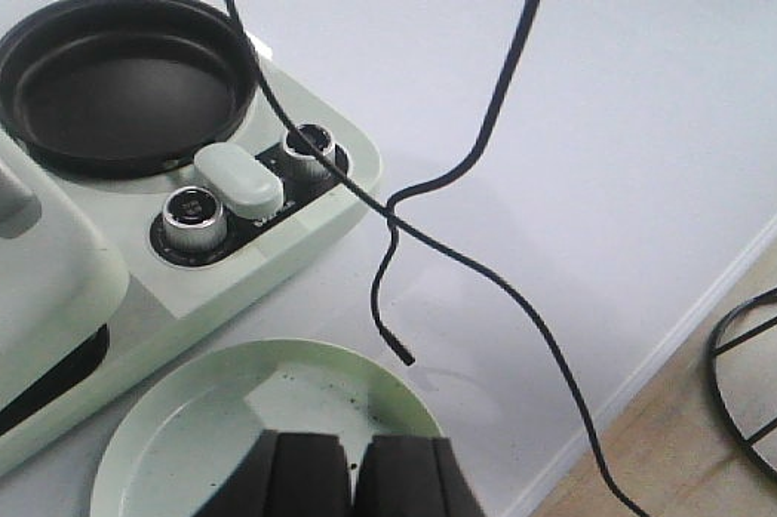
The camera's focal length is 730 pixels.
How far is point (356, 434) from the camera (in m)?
0.41
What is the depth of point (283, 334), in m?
0.45
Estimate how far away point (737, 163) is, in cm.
56.2
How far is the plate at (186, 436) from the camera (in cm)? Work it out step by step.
Real span ≈ 16.6 cm
Opposite edges: (93, 494), (381, 369)
Span in the image = √((381 - 93)² + (494 - 369)²) = 314 px
Distance = focal length × real span / span in the image = 730 × 16.6 / 314 = 38.6 cm
